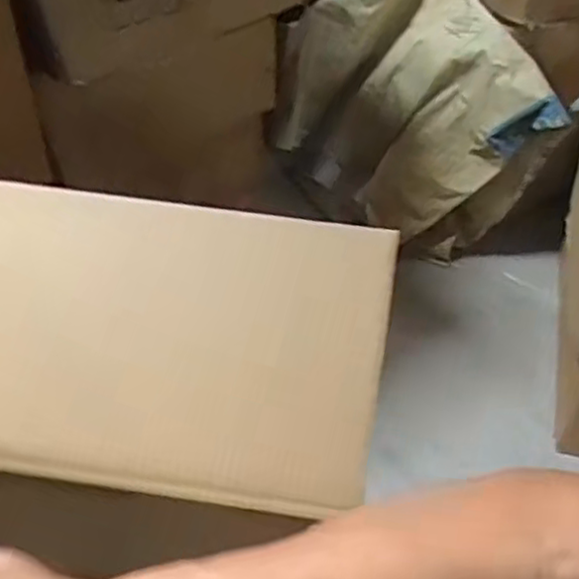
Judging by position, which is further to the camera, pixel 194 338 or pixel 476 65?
pixel 476 65

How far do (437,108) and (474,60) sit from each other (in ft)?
0.280

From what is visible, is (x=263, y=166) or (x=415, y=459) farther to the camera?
(x=263, y=166)

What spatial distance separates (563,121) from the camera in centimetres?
102.5

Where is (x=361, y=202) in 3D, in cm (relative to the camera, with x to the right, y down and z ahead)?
(12.1, -14.5, 119.4)

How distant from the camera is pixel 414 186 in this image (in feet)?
3.746

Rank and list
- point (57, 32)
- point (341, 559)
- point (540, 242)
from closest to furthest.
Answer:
1. point (341, 559)
2. point (57, 32)
3. point (540, 242)

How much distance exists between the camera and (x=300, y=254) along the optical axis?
546 mm

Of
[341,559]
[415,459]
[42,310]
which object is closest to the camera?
[341,559]

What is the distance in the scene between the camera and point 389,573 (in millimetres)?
349

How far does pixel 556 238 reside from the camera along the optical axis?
1.211 metres

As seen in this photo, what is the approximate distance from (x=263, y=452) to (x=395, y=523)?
177 millimetres

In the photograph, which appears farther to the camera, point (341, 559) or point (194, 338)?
point (194, 338)

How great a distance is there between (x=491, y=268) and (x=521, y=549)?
3.010 ft

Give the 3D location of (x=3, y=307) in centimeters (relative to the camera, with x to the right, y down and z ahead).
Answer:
(-20.9, 1.4, 52.9)

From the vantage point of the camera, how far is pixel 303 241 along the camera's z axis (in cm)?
54.6

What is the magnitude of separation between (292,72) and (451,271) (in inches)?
16.85

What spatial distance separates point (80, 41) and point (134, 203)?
273mm

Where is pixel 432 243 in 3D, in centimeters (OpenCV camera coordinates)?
(24.5, -7.9, 121.3)

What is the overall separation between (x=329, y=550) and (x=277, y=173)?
1.057m

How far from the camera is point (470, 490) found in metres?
0.387

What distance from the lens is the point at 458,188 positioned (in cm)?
113.9

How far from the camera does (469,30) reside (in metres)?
1.020
